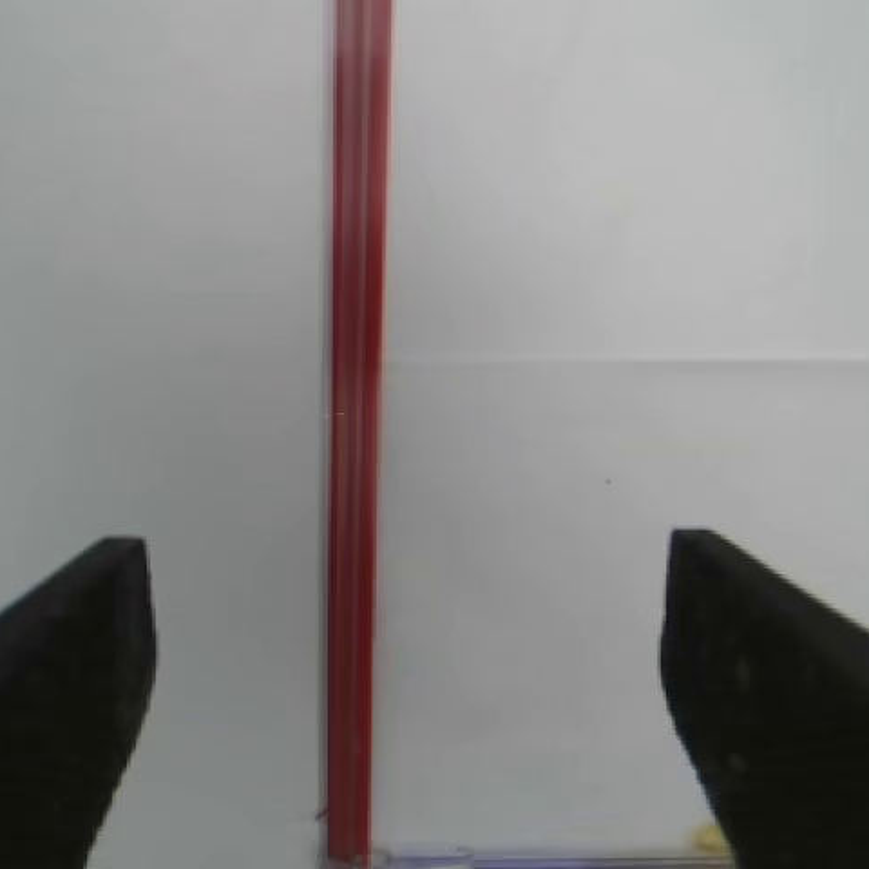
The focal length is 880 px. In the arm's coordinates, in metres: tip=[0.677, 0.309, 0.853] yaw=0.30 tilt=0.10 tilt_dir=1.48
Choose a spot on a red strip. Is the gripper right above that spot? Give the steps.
Red strip: pixel (353, 435)
Going straight down, the gripper lands at: (392, 428)
Error right in the picture ≈ -0.008 m
Error up in the picture ≈ -0.002 m
Picture right, in the arm's axes = (cos(yaw), sin(yaw)) = (cos(0.30), sin(0.30)) = (0.955, 0.296)
Picture up, in the arm's axes = (-sin(yaw), cos(yaw)) = (-0.296, 0.955)
Move = error right × picture right + error up × picture up = -0.008 × (0.955, 0.296) + (-0.002) × (-0.296, 0.955) = (-0.007, -0.004) m
Goal = tip + move = (0.677, 0.309) + (-0.007, -0.004) = (0.670, 0.305) m
Length of the move = √((-0.007)² + (-0.004)²) = 0.008 m
Lined up (within 0.02 m)? 0.008 < 0.02, so yes
